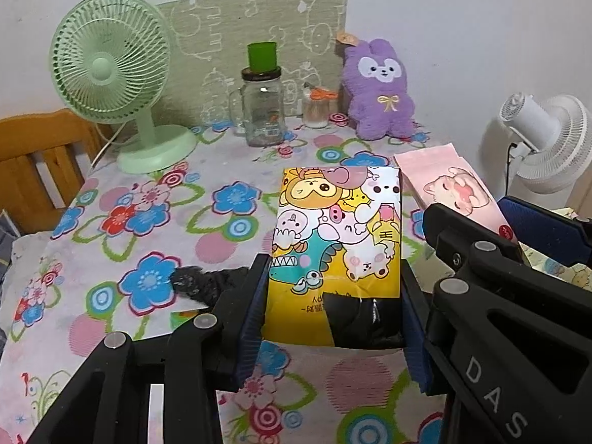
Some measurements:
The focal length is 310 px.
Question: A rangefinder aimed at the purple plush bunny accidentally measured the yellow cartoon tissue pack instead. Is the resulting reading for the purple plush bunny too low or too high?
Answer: too low

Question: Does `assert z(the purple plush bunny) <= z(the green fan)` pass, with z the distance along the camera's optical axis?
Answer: no

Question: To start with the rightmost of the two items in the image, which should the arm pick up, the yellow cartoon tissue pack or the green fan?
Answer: the yellow cartoon tissue pack

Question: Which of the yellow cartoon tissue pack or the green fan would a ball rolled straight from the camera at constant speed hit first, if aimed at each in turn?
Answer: the yellow cartoon tissue pack

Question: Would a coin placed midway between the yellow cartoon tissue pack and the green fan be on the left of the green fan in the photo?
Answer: no

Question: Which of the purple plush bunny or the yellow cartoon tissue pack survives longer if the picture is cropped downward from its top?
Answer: the yellow cartoon tissue pack

